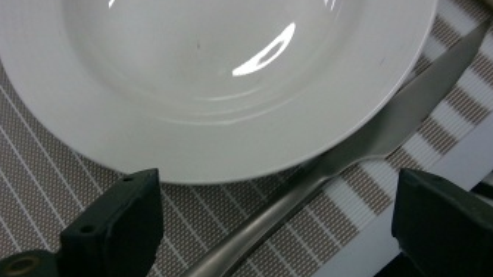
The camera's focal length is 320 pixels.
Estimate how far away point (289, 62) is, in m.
0.17
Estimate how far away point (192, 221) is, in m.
0.17
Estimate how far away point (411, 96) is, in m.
0.17
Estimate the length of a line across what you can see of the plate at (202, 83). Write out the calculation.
Actual size ≈ 17.8 cm
Edges: (13, 85), (399, 85)
Apparent size = 399 − 13 = 386 px
